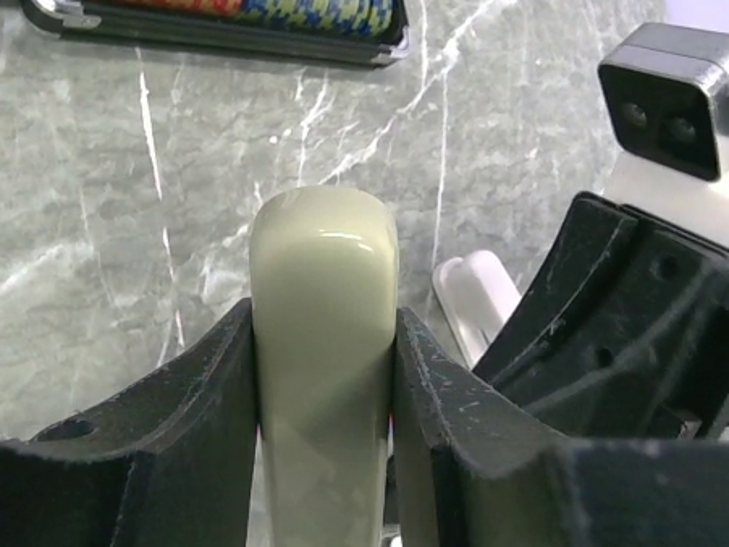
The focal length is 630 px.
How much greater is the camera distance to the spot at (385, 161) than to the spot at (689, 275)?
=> Roughly 21.2 cm farther from the camera.
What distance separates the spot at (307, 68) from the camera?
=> 36.6 cm.
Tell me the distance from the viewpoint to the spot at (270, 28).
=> Roughly 32.3 cm.
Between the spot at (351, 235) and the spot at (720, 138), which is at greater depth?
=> The spot at (720, 138) is more distant.
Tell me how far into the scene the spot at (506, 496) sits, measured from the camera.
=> Roughly 4.5 cm.
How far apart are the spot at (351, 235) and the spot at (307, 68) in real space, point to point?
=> ~27.9 cm
